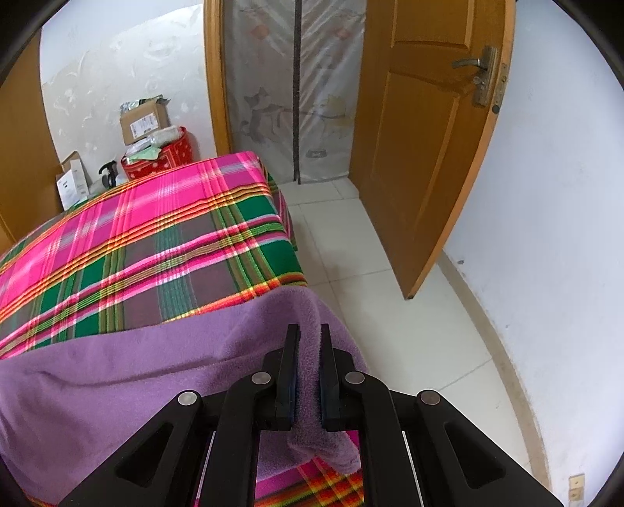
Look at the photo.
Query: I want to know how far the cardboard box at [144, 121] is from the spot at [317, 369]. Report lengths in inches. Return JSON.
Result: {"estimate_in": 43.9}
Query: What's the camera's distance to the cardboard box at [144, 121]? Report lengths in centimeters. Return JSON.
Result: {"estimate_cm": 67.8}
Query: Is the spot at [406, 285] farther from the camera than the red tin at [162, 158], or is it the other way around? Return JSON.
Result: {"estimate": "spot at [406, 285]"}
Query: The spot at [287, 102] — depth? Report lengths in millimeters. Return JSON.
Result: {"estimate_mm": 1157}
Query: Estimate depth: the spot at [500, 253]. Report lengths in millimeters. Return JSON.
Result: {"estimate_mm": 730}
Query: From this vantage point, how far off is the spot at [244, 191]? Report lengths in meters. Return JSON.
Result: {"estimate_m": 0.252}
